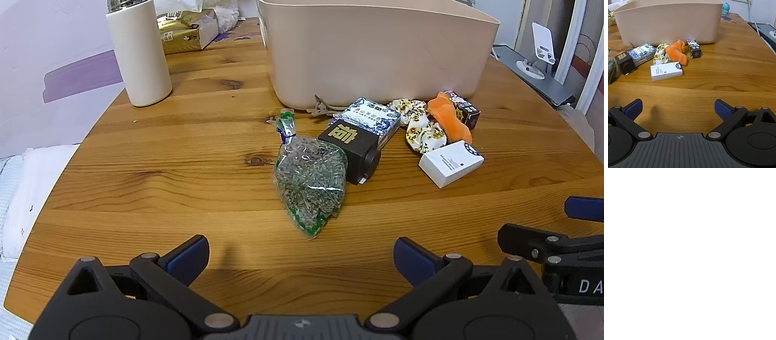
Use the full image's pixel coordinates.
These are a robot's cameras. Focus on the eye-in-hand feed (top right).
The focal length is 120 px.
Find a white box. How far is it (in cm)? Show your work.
Pixel: (666, 71)
Endpoints: (651, 73), (681, 68)
Size in pixels = sqrt((681 - 651)**2 + (73 - 68)**2) = 30 px
Physical size ~ 5.8 cm
Distance = focal length * physical size / size in pixels = 120 * 5.8 / 30 = 23.2 cm
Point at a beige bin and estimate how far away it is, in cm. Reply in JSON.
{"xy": [668, 24], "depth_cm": 26.3}
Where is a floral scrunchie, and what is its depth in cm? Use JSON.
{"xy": [661, 55], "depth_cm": 24.9}
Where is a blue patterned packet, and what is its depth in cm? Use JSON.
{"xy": [642, 53], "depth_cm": 25.6}
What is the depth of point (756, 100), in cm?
17.6
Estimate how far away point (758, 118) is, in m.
0.066
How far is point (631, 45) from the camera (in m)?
0.295
